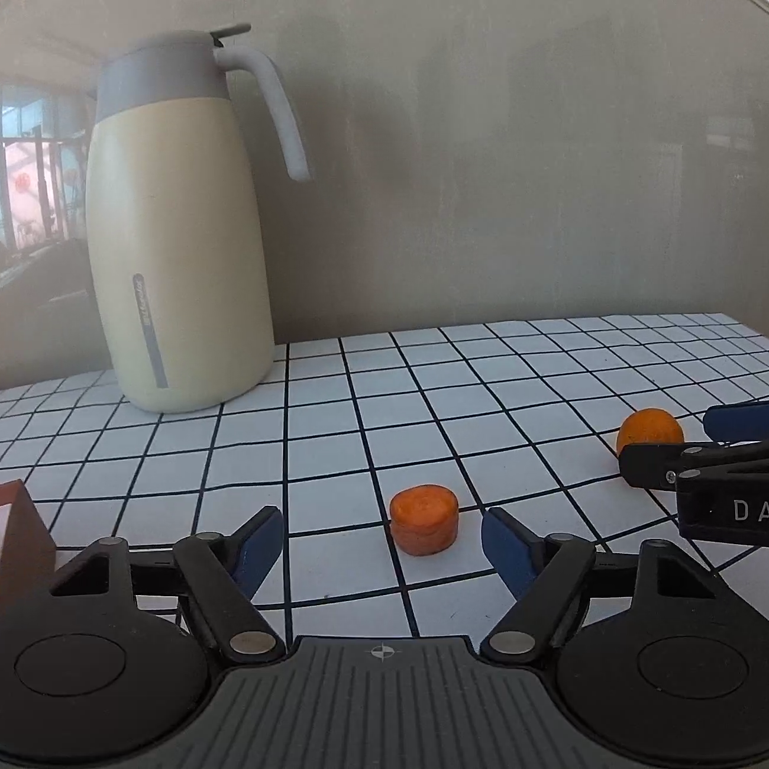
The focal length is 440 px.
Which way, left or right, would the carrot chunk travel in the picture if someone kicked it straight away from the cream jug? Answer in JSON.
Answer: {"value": "right"}
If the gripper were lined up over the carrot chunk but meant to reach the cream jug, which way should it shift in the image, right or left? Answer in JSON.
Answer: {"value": "left"}
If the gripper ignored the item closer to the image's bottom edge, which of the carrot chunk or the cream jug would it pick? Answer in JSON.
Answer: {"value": "the cream jug"}
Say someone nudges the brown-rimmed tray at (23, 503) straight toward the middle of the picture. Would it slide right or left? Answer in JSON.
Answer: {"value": "right"}
